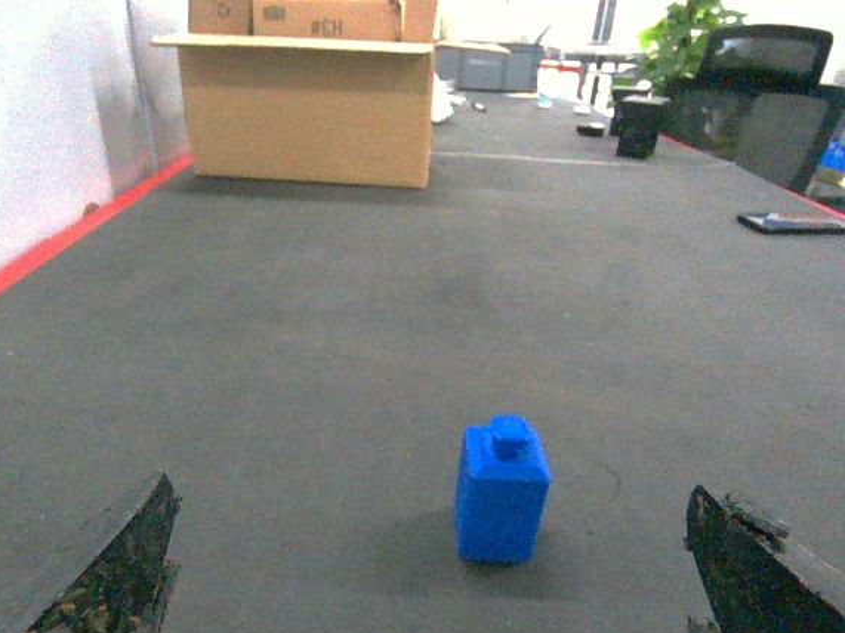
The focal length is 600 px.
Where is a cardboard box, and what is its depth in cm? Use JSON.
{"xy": [376, 21], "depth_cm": 102.5}
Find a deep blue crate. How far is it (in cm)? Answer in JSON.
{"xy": [505, 479], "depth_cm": 33.2}
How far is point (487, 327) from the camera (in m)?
0.652
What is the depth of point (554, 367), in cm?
58.0
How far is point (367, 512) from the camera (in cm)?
40.3
